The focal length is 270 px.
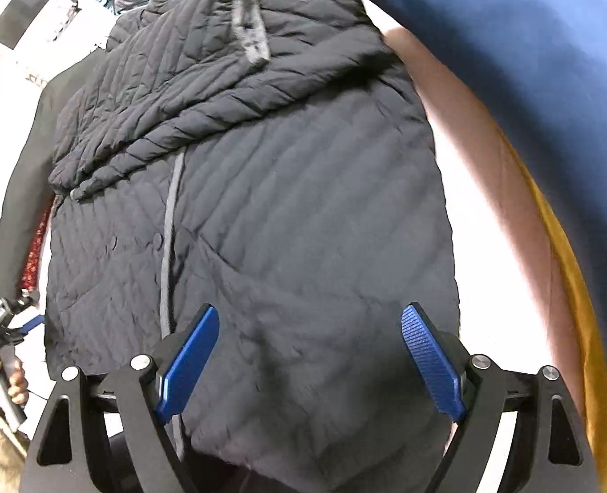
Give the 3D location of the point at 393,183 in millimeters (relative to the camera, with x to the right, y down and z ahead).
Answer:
(57, -40, 161)

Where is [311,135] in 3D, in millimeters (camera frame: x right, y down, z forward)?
(5, -80, 183)

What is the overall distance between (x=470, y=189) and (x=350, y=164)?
0.08 metres

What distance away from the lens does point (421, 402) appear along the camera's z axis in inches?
5.20

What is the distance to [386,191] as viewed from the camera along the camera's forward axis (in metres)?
0.16

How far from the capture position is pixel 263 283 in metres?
0.18

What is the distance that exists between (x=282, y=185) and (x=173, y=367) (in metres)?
0.14

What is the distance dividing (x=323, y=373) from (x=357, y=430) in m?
0.05

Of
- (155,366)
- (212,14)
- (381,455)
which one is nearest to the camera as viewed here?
(155,366)

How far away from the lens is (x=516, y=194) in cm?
13.3

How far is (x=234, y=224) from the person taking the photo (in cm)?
19.1

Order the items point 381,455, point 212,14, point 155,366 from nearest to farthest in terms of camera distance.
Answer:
point 155,366, point 381,455, point 212,14

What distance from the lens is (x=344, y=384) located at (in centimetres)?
15.0

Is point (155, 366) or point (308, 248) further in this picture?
point (308, 248)

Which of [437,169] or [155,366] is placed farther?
[437,169]

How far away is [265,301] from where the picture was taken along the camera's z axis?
0.574 feet

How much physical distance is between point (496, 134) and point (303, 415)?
23.2 cm

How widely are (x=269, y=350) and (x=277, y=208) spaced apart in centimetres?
9.6

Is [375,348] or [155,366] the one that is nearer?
[155,366]

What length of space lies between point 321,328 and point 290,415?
6.7 centimetres

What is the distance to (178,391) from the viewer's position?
2.86 inches

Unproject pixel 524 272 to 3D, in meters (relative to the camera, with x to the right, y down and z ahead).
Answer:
(0.137, 0.019, 0.127)

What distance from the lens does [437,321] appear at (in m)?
0.14
